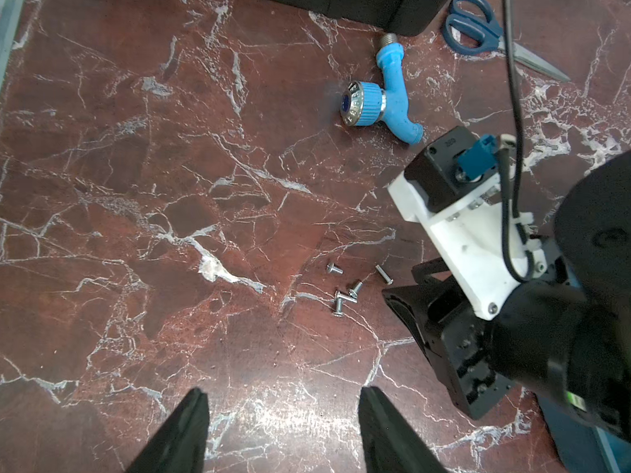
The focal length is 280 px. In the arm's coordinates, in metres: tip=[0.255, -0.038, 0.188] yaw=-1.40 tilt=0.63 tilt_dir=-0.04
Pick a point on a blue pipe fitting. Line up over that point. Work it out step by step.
Blue pipe fitting: pixel (381, 105)
Where the gripper would land: (257, 325)
Error right in the image ~ 0.118 m
Error up in the image ~ 0.199 m
Image right, in the arm's axes = (cos(yaw), sin(yaw)) = (cos(-1.40), sin(-1.40)) = (0.170, -0.985)
Image up, in the arm's axes = (-sin(yaw), cos(yaw)) = (0.985, 0.170)
Move = error right * image right + error up * image up = 0.118 * (0.170, -0.985) + 0.199 * (0.985, 0.170) = (0.216, -0.082) m
New position = tip + move = (0.255, -0.038) + (0.216, -0.082) = (0.471, -0.120) m
Distance to move = sqrt(0.216**2 + (-0.082)**2) = 0.231 m
Lined up to begin with (within 0.02 m)? 0.231 >= 0.02, so no
